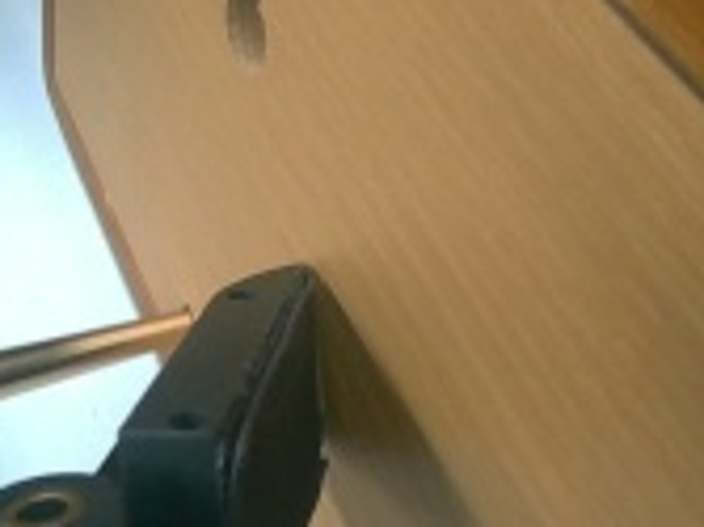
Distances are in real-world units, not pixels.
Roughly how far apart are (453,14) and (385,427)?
0.041 meters

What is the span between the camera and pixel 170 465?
0.230 feet

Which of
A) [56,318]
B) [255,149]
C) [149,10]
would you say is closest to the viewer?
[255,149]

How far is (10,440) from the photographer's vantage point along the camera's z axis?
0.188 meters

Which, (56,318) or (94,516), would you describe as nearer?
(94,516)

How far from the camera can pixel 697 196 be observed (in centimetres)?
5.0

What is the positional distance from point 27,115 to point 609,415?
19.1 centimetres

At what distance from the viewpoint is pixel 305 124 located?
0.299 ft

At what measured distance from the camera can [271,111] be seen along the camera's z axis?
0.317 feet

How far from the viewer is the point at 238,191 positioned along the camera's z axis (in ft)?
0.371

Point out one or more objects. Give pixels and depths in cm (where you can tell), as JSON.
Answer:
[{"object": "thin brass pin", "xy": [40, 364]}, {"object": "board", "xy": [583, 183], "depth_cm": 5.8}]

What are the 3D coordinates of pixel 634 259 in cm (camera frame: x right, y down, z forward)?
(1.7, 0.0, 5.5)

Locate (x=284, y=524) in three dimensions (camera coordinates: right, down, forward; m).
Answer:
(-0.006, 0.023, 0.083)

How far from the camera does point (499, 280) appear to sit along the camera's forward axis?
6.7cm

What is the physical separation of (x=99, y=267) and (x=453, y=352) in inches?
5.35

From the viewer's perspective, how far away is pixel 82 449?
0.594ft

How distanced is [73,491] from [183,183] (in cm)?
7.4

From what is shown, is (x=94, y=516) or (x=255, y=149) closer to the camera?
(x=94, y=516)
